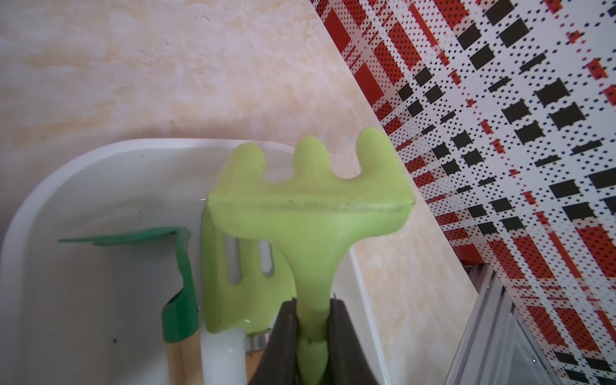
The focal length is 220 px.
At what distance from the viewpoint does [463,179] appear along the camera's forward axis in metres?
0.352

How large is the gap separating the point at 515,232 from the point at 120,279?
1.537ft

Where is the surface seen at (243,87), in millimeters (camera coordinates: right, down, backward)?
(-75, -106, -238)

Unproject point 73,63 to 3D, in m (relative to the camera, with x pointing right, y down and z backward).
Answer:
(-0.184, -0.092, -0.167)

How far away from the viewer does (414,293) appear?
0.264 metres

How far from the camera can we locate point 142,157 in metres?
0.117

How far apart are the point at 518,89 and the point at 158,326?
1.419ft

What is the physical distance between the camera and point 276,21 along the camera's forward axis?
0.301m

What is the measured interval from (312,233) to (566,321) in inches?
19.03

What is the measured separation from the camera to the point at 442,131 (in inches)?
13.86

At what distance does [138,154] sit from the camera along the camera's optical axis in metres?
0.113

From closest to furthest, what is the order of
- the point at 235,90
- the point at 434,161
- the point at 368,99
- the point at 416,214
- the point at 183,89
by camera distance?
the point at 183,89 → the point at 235,90 → the point at 416,214 → the point at 434,161 → the point at 368,99

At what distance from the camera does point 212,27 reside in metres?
0.243

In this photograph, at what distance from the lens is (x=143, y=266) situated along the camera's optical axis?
0.145m

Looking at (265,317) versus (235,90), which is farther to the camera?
(235,90)

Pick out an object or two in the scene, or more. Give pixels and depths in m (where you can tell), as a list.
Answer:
- light green plastic rake (310, 213): 0.070 m
- storage box (99, 150)

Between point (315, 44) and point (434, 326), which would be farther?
point (315, 44)

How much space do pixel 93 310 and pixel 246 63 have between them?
0.245 m
